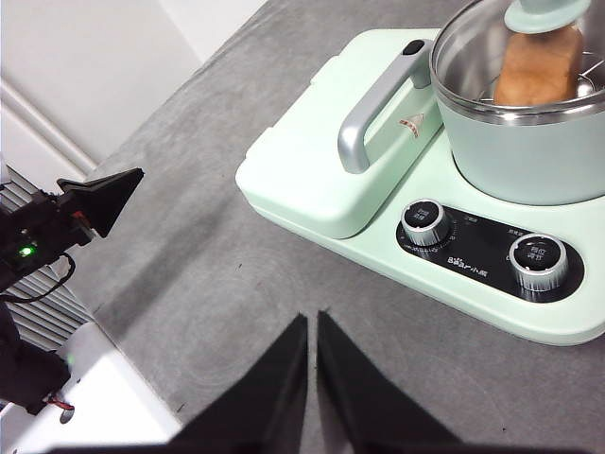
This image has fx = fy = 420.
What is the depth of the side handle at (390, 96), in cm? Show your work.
Physical size ≈ 13.2 cm
Edge pixels: (342, 163), (431, 41)
Size in pixels = √((431 − 342)² + (163 − 41)²) = 151 px
Depth = focal length × physical size ÷ size in pixels = 420 × 13.2 ÷ 151 = 36.7 cm
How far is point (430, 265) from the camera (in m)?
0.32
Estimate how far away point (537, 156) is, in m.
0.28
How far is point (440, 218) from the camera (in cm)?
32.0
